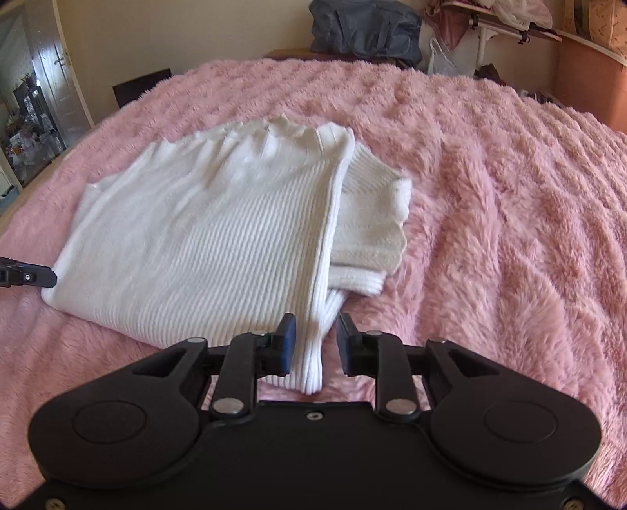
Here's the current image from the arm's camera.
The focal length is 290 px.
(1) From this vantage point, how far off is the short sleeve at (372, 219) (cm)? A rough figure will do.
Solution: about 23 centimeters
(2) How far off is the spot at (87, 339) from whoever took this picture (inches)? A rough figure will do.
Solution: about 8 inches
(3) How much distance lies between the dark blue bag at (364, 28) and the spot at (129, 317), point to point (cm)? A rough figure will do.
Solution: about 139 centimeters
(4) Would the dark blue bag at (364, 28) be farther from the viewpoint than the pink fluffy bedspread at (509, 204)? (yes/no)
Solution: yes
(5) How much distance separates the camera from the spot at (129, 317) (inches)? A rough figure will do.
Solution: about 8 inches
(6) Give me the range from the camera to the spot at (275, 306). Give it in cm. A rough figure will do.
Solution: about 19 centimeters
